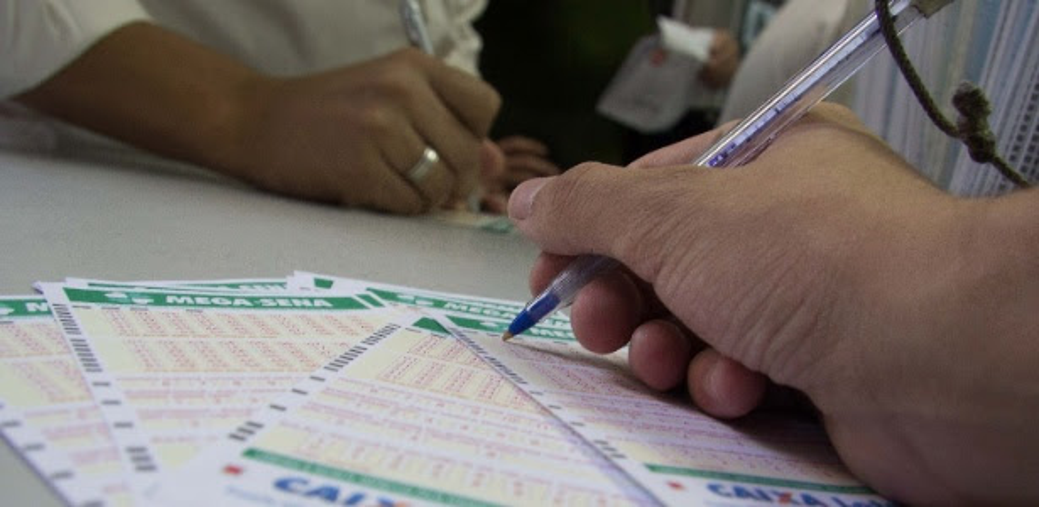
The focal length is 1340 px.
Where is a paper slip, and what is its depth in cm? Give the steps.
Pixel: (196, 359)
Edges: (88, 379), (392, 315)
Size in pixels = √((392 − 88)² + (379 − 315)²) = 311 px
Physical size ≈ 7.4 cm
Depth = focal length × physical size / size in pixels = 1340 × 7.4 / 311 = 31.9 cm
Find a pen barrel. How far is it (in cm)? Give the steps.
Pixel: (580, 276)
Edges: (556, 294), (609, 257)
Size in pixels = √((609 − 556)² + (294 − 257)²) = 65 px
Physical size ≈ 1.8 cm
Depth = focal length × physical size / size in pixels = 1340 × 1.8 / 65 = 37.1 cm
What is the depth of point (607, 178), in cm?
35.3
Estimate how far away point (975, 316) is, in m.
0.295
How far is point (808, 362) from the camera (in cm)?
31.5
